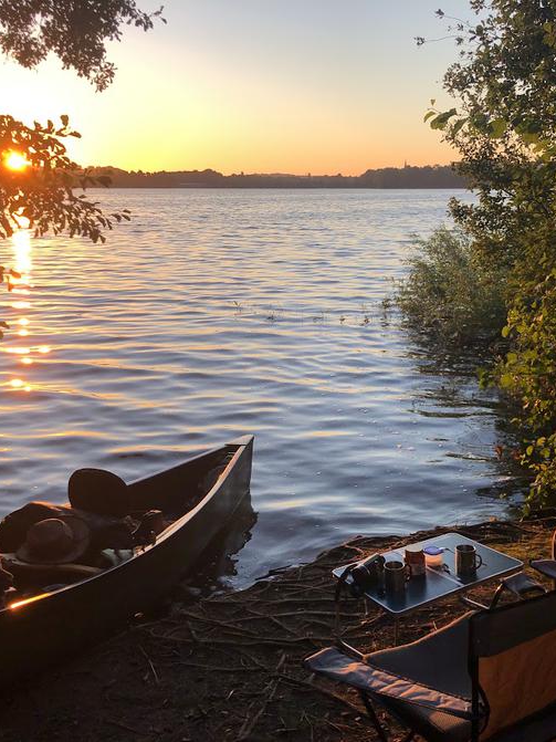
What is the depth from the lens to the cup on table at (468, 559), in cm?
568.4
